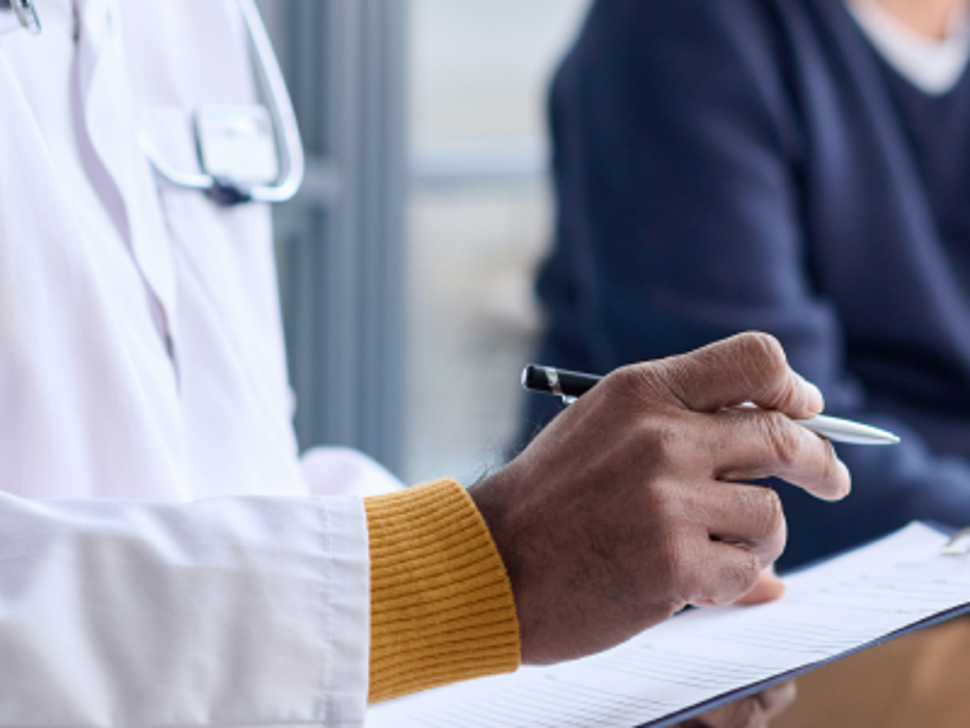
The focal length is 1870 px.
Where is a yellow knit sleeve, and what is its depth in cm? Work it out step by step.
Location: (435, 593)
Opposite edges: (425, 486), (444, 683)
Span in the image = √((444 - 425)² + (683 - 486)²) = 198 px
Real span ≈ 6.5 cm
Distance from the camera = focal length · real span / span in the image = 1870 · 6.5 / 198 = 61.4 cm
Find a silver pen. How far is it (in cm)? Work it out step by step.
Location: (816, 423)
Opposite edges: (525, 374), (898, 438)
Span in the image = √((898 - 525)² + (438 - 374)²) = 378 px
Real span ≈ 13.3 cm
Distance from the camera = focal length · real span / span in the image = 1870 · 13.3 / 378 = 65.8 cm
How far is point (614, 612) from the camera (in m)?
0.621
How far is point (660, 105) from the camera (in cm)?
108.0
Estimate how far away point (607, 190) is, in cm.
109.5
